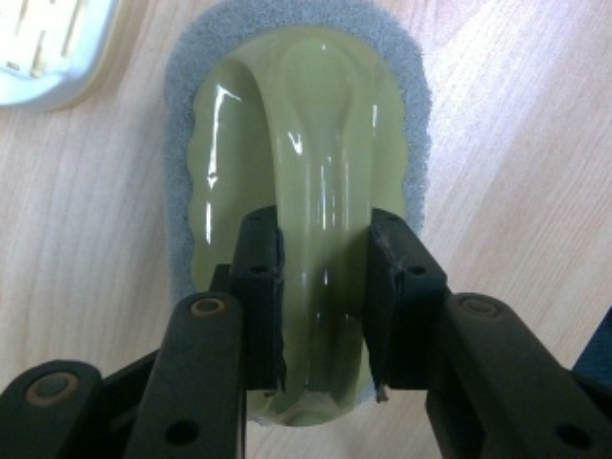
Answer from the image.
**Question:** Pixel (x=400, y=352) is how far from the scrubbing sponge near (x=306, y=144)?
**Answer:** ~4.8 cm.

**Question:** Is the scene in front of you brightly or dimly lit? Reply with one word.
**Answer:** Brightly

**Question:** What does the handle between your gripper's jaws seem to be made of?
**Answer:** It seems to be made of shiny, smooth plastic.

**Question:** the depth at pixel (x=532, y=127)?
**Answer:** ~17.9 cm.

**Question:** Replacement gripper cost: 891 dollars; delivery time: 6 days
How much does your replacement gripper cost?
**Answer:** The replacement gripper costs 891 dollars.

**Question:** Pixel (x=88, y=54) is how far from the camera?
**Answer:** ~14.7 cm.

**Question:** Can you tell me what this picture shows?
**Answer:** My black gripper jaws are around the glossy olive-green handle of a scrubber with a grey-blue sponge base, on a light wood-grain surface with part of a pale plastic item in the top-left corner.

